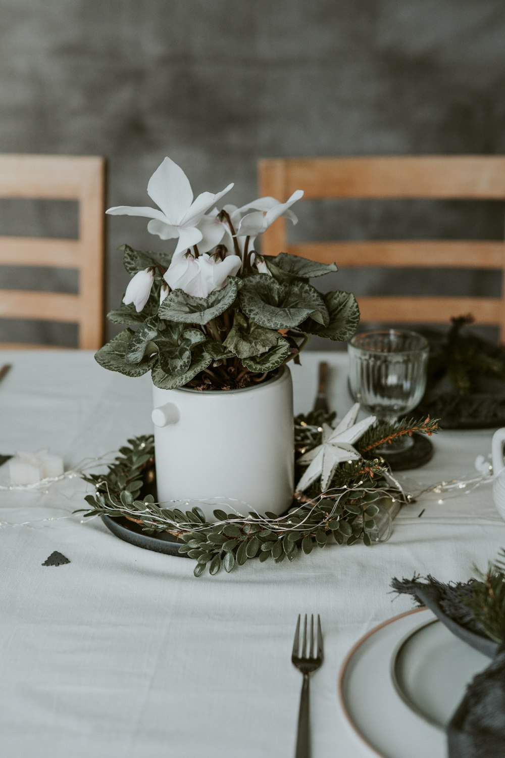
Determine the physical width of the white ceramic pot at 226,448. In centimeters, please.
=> About 12.7 cm.
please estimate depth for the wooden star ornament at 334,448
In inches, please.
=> About 43.5 in.
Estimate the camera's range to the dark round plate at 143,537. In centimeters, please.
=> About 106.9 cm.
